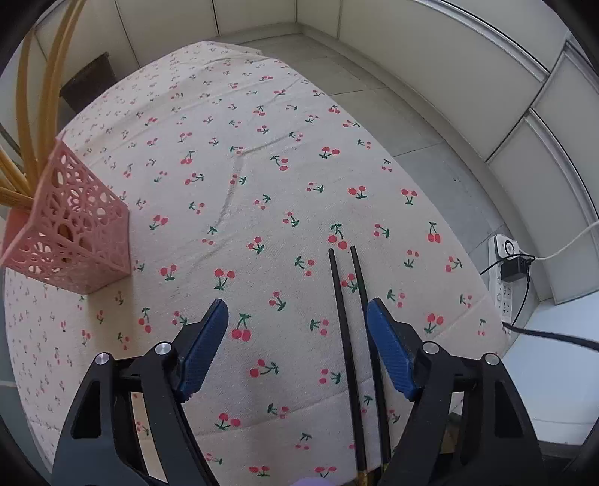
Under 10 centimeters from the camera, the point at [326, 213]?
No
The point at [409, 384] further away than the point at [466, 319]?
No
How far is the point at [468, 91] from the point at [188, 254]?
About 64.6 centimeters
